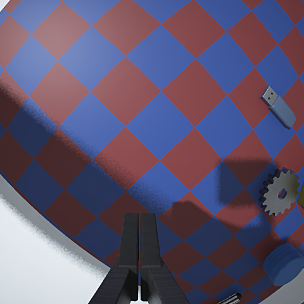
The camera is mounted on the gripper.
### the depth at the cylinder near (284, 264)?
164 mm

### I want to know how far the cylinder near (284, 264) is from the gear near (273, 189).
95 mm

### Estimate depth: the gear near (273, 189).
159 mm

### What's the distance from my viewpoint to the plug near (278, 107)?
142 mm

